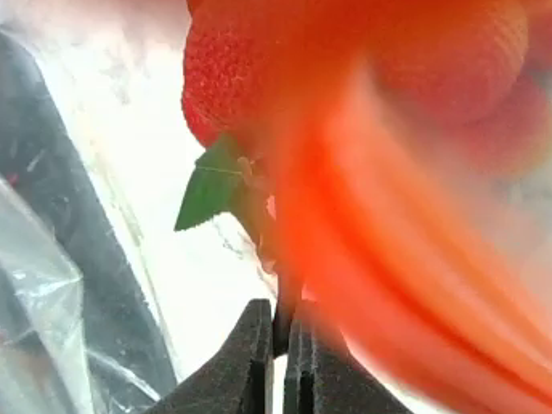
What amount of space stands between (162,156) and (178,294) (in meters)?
0.07

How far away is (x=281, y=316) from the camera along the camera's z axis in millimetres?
128

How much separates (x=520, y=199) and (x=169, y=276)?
0.617 ft

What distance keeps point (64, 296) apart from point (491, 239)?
0.28 meters

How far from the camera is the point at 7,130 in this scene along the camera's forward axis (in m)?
0.44

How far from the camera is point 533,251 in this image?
0.636ft

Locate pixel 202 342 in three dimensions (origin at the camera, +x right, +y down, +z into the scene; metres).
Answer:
(-0.035, 0.065, 0.305)

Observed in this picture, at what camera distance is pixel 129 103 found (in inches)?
14.05

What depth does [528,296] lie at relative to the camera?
0.634 ft

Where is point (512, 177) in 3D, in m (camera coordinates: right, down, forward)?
(0.076, -0.009, 0.198)

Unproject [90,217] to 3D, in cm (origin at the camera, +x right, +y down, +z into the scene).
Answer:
(-10.9, 0.6, 37.9)

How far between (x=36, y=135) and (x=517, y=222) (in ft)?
1.08

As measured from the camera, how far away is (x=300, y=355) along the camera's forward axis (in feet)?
0.34

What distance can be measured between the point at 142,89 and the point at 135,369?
152 millimetres

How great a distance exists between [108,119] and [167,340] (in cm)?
13.3

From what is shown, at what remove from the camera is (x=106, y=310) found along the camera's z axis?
364mm

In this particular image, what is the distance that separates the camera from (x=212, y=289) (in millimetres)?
301

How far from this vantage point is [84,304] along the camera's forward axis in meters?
0.38
